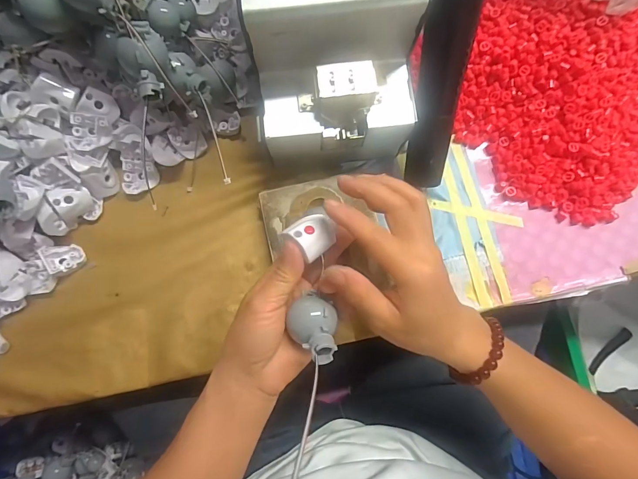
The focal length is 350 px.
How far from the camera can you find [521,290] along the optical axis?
0.34 meters

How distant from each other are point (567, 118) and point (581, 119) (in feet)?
0.04

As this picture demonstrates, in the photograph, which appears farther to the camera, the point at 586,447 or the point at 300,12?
the point at 586,447

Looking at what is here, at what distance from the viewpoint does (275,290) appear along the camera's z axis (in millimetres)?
238

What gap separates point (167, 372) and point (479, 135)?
0.38 meters

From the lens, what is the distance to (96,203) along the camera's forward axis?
0.34 m

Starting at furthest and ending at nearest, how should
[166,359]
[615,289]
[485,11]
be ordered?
[615,289] → [485,11] → [166,359]

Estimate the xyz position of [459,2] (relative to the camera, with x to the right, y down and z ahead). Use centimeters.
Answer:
(10.1, -17.1, 25.3)

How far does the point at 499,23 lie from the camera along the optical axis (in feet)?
1.17

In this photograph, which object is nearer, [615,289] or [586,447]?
[586,447]

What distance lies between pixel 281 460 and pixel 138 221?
28.6cm

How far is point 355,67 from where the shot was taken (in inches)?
10.32

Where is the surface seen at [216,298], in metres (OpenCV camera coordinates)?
(-0.099, 0.056, 0.333)

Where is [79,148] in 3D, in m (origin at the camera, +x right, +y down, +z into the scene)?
(-0.219, -0.083, 0.314)

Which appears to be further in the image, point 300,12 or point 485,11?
point 485,11

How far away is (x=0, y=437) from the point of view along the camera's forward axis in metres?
0.63

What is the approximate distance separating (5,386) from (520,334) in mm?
554

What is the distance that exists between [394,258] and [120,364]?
0.28m

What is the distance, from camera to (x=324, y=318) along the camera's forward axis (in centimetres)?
23.5

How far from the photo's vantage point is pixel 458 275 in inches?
13.46

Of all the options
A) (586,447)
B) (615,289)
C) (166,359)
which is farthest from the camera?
(615,289)

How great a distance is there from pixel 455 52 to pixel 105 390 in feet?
1.37

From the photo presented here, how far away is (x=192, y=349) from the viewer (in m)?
0.33
